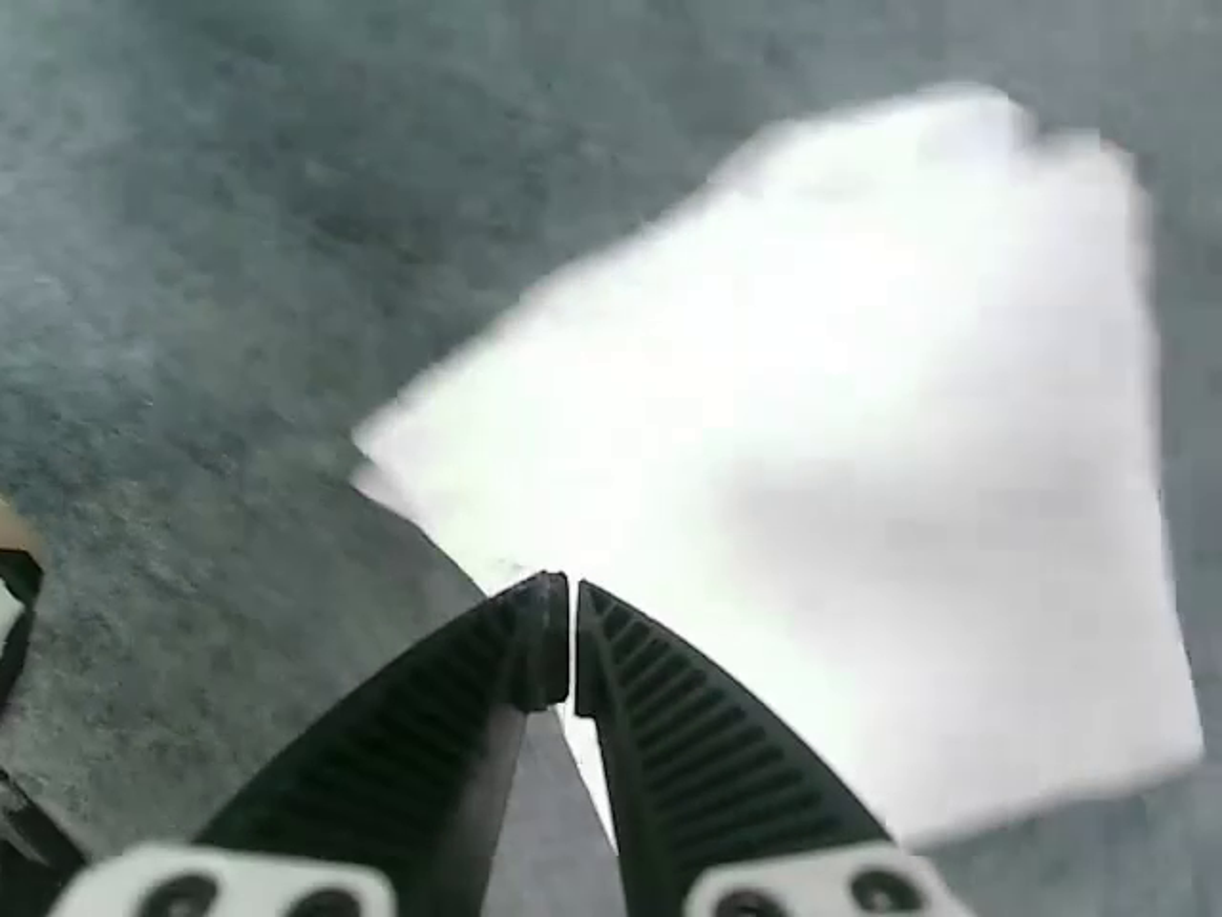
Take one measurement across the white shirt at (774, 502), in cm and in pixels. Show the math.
Physical size ≈ 16.5 cm
Opposite edges: (470, 574), (1157, 413)
Size in the image = sqrt((1157 - 470)^2 + (574 - 413)^2) = 706 px
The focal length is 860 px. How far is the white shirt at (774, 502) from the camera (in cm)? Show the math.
Distance = focal length * physical size / size in the image = 860 * 16.5 / 706 = 20.1 cm
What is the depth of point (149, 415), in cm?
19.4
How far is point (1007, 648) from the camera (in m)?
0.220
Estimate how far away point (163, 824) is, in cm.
23.8
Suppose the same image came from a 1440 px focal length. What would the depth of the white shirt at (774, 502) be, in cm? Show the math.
Distance = focal length * physical size / size in the image = 1440 * 16.5 / 706 = 33.7 cm
